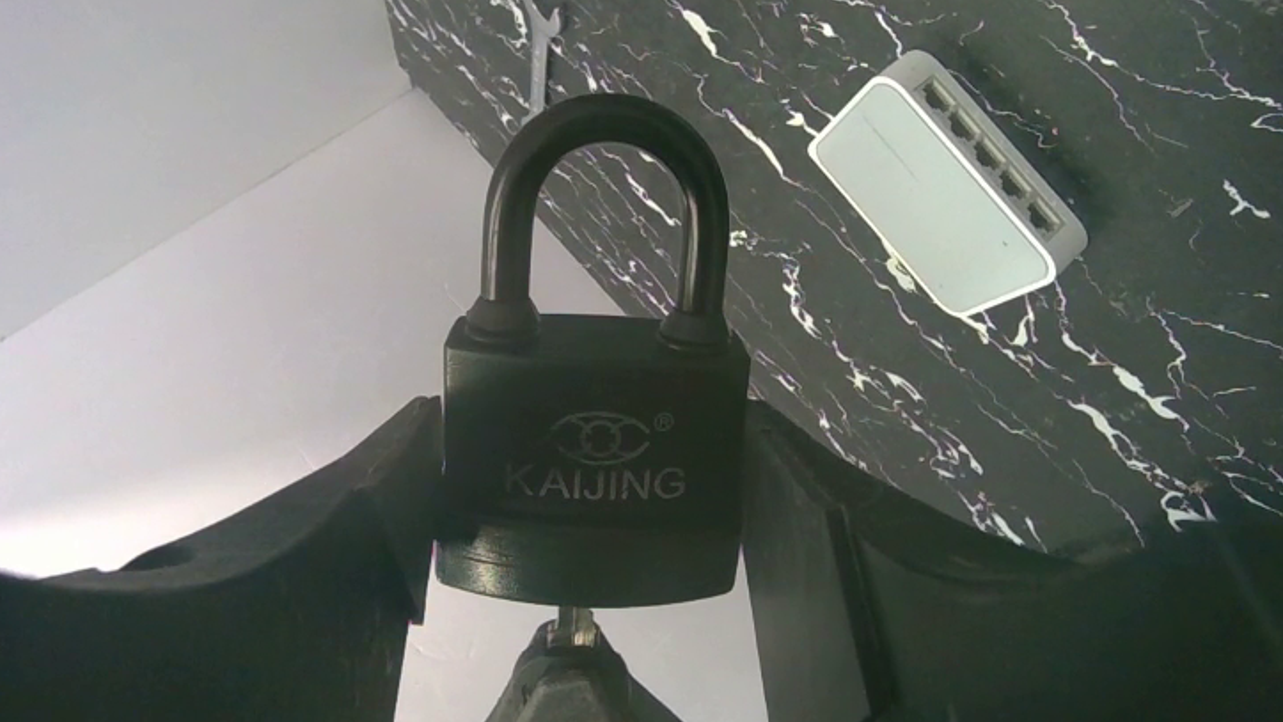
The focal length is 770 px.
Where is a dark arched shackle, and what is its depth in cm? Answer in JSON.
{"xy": [602, 117], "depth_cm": 12.0}
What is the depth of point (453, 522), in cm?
13.5
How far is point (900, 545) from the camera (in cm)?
7.6
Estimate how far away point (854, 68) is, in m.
0.331
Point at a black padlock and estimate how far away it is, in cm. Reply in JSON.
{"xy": [591, 400], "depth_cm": 12.7}
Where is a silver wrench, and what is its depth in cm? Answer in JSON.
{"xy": [545, 27], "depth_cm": 51.4}
